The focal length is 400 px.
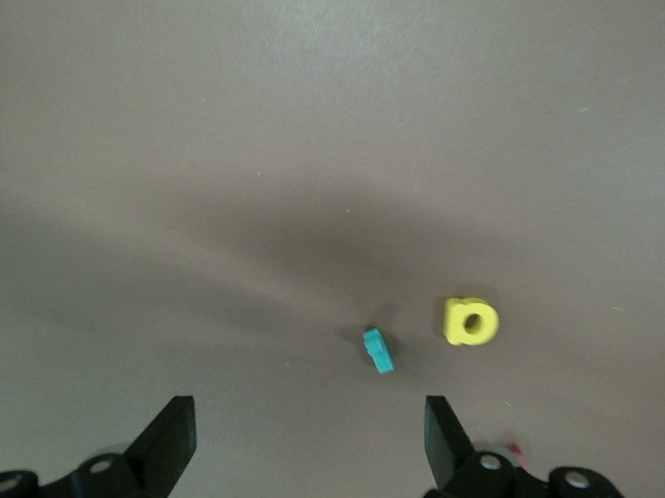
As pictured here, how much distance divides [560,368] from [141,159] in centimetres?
24.2

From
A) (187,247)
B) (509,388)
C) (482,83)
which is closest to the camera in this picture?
(482,83)

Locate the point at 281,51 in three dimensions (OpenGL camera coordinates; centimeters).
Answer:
(-2.4, 8.7, -17.2)

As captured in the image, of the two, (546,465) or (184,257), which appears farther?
(546,465)

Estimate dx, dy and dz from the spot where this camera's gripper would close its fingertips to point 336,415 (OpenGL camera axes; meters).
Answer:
(0.011, -0.031, -0.066)

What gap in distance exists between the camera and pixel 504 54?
17.2cm

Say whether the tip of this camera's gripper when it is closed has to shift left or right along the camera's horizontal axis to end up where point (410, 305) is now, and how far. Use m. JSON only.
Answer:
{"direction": "right", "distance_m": 0.049}

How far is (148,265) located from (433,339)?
6.03 inches

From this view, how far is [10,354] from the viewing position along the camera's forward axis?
220mm

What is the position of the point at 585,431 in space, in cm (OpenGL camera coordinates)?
(14.6, -10.4, -23.3)

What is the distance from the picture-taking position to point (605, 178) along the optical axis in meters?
0.19

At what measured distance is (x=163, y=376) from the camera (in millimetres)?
223

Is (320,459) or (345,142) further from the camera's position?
(320,459)

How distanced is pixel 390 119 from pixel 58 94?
149 mm

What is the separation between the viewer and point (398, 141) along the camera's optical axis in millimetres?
184

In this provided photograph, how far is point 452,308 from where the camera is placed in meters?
0.20

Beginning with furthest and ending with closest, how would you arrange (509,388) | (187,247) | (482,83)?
(509,388)
(187,247)
(482,83)

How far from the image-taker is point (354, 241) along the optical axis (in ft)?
0.65

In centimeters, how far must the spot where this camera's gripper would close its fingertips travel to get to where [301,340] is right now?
5.4

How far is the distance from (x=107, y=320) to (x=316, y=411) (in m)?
0.12

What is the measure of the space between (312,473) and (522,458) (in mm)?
126

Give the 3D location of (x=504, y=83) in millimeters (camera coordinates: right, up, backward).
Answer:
(74, 75, -176)

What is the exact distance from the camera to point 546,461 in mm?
240

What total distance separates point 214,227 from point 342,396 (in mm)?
117

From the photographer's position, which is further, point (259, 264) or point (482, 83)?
point (259, 264)

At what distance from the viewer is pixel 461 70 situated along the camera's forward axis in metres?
0.17

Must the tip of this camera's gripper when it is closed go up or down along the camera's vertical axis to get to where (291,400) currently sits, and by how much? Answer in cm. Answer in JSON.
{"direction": "down", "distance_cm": 2.1}
